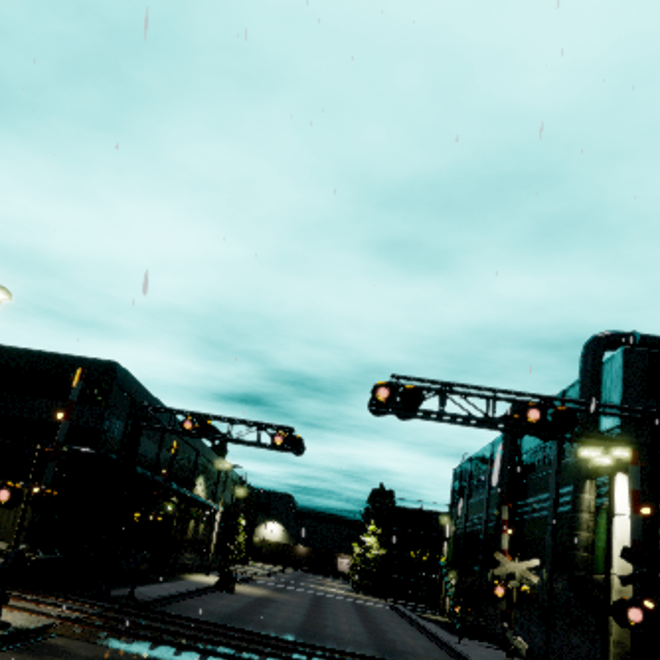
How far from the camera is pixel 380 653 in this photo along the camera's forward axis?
28.4 metres

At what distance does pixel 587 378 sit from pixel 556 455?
764 cm

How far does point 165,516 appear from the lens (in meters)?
44.4

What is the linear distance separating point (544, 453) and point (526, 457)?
3.82 metres

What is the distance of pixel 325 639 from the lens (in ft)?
96.0

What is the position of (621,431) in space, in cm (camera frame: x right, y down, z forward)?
(1241, 477, 2923)

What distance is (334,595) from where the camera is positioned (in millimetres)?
67253

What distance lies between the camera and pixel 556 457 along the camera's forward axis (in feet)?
121

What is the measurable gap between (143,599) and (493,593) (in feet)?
51.4

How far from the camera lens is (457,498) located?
65.5 m

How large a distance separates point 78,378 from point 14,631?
7238 millimetres

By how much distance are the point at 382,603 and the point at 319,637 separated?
44.2 metres

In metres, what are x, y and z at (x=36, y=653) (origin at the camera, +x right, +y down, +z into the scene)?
(-7.57, 8.45, 14.72)

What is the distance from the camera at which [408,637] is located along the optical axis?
1506 inches

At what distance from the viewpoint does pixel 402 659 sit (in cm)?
2794

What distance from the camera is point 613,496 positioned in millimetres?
27448

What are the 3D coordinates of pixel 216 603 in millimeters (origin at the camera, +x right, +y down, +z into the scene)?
(-6734, 16348, 35181)
